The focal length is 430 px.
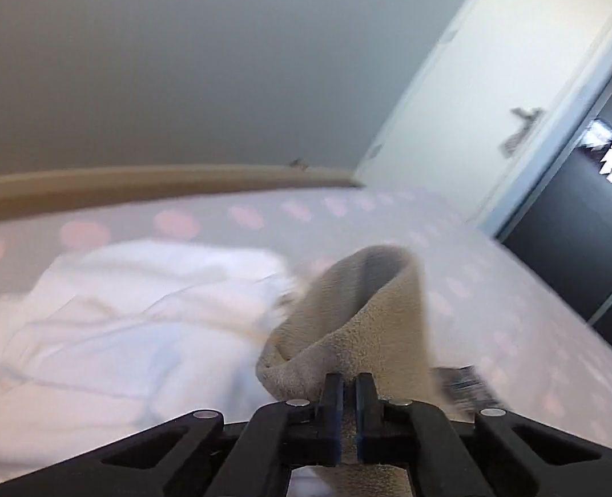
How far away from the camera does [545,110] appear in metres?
2.00

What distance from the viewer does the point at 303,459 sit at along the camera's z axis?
92 mm

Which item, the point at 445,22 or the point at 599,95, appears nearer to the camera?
the point at 599,95

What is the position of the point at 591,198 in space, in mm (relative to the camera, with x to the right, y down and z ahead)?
(1540, -305, 1949)

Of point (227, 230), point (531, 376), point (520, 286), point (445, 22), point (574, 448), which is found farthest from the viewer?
point (445, 22)

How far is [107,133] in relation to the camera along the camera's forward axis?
1309 mm

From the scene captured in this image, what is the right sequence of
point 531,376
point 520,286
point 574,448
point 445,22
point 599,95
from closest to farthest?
1. point 574,448
2. point 531,376
3. point 520,286
4. point 599,95
5. point 445,22

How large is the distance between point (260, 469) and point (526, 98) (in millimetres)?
2489

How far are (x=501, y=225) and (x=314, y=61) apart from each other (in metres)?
1.36

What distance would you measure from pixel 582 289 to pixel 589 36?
1.45 meters

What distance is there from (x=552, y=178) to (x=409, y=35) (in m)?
1.11

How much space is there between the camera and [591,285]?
199.2 cm

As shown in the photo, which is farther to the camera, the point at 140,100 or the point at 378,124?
the point at 378,124

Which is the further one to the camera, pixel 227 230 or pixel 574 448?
pixel 227 230

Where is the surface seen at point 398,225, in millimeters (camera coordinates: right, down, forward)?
(233, -59, 1065)

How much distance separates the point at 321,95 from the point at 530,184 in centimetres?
122.5

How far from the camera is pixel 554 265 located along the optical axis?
6.949 feet

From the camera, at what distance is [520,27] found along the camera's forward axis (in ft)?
6.54

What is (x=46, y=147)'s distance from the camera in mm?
1161

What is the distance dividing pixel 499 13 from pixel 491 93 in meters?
0.52

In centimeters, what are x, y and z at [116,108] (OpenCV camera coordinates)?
(-63.4, -46.9, 126.8)

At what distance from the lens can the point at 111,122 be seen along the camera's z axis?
1290 millimetres

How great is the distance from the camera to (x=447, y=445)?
76 millimetres
